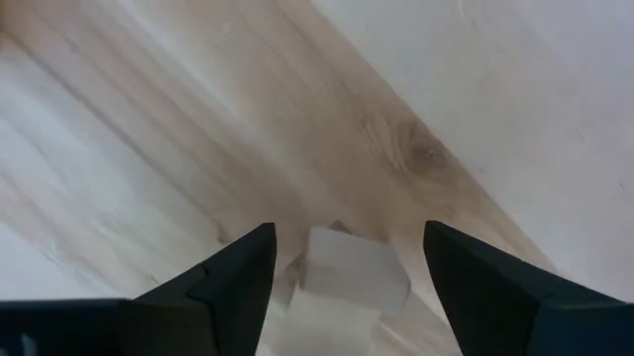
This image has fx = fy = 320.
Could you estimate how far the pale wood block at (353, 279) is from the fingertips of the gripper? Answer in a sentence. Distance from the claw tips to the pale wood block at (353, 279) is estimated at 0.6 in.
